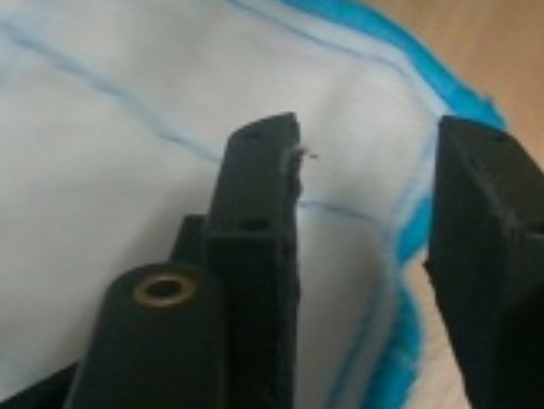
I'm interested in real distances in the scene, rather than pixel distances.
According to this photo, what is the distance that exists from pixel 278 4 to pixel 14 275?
79 mm

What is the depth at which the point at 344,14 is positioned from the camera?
15.8 centimetres

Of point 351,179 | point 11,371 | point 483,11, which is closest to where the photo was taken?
point 11,371

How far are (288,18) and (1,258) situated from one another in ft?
0.25

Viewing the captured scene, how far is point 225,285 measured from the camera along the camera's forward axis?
77 mm

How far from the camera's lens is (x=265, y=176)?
86 millimetres

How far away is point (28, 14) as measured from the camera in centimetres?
15.0

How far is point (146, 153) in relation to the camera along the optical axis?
140 mm

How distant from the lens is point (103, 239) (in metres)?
0.13

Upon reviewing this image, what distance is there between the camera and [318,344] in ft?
0.42

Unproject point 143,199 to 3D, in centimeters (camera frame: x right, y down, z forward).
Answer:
(-2.4, -0.1, 13.6)

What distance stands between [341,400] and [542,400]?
0.05 m

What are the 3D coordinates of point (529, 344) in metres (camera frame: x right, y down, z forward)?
(0.028, 0.015, 0.078)

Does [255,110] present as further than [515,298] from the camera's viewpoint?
Yes

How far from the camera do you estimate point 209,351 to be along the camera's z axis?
65mm

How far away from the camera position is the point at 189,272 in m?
0.07

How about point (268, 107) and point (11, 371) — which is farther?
point (268, 107)

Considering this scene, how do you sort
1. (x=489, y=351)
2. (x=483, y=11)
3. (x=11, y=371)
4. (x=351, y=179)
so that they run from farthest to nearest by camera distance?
(x=483, y=11) → (x=351, y=179) → (x=11, y=371) → (x=489, y=351)

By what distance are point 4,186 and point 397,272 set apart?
75mm

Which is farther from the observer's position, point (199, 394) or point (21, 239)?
point (21, 239)

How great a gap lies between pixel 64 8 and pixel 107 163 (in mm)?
38

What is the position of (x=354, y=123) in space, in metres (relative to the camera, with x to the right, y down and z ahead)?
(0.017, -0.017, 0.147)

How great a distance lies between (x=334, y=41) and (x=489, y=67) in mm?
35
